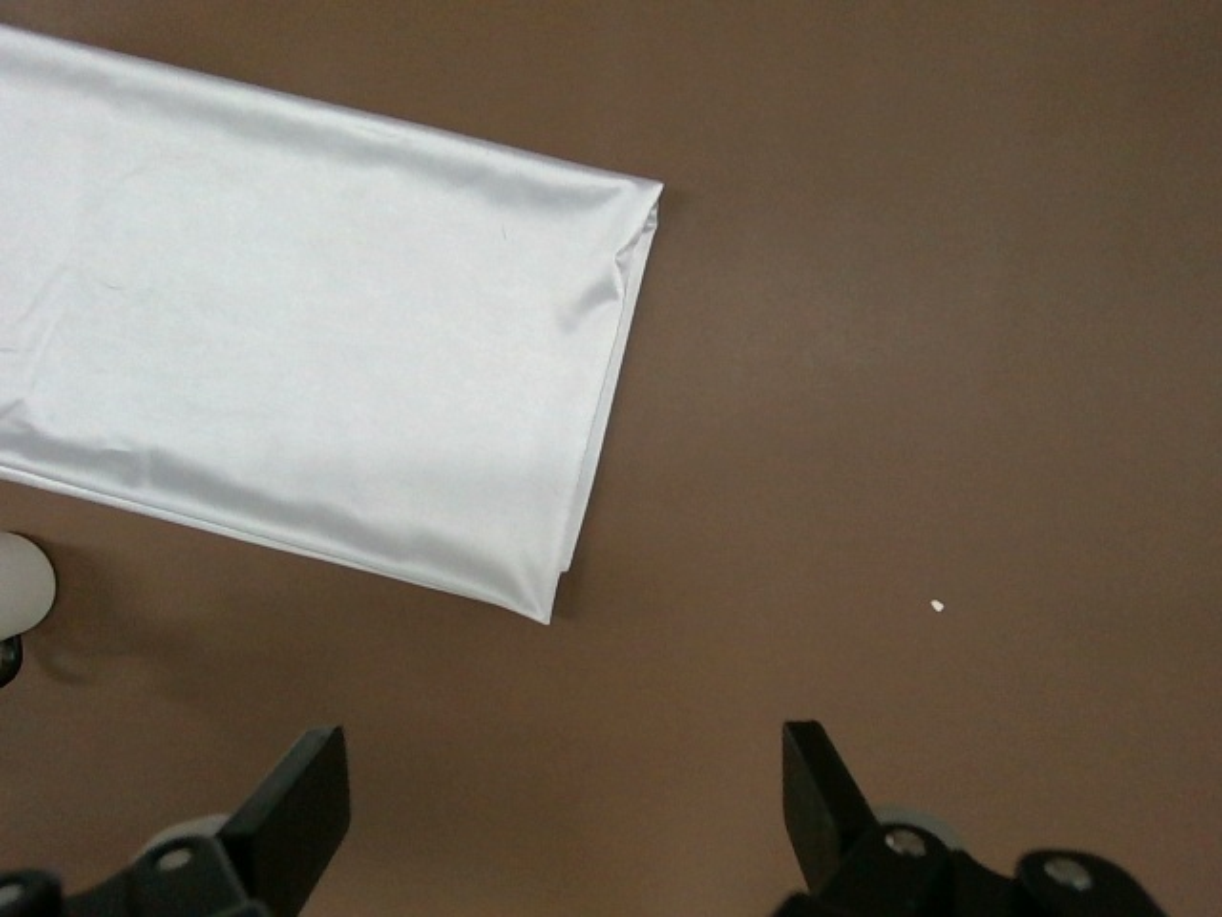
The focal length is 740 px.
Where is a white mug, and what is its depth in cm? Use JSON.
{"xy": [27, 577], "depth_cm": 58.8}
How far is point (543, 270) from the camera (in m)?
0.571
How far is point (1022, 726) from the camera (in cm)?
58.9
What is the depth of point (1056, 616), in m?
0.581
